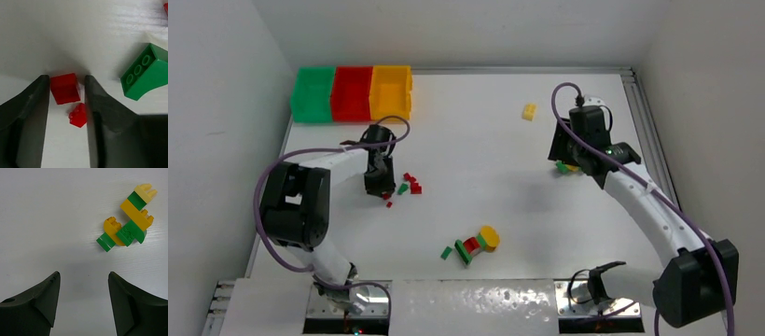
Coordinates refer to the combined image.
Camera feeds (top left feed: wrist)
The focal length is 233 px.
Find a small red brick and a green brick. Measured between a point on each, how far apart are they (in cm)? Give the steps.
Small red brick: at (64, 88), depth ~ 14.6 cm
Green brick: at (148, 71), depth ~ 12.8 cm
Offset across the image ~ 4.9 cm
Depth offset = 14.6 - 12.8 = 1.8 cm
Straight-line distance = sqrt(offset across the image**2 + depth offset**2) = sqrt(4.9**2 + 1.8**2) = 5.2 cm
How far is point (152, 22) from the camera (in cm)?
12.8
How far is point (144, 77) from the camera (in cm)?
13.0
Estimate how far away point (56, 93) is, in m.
0.15
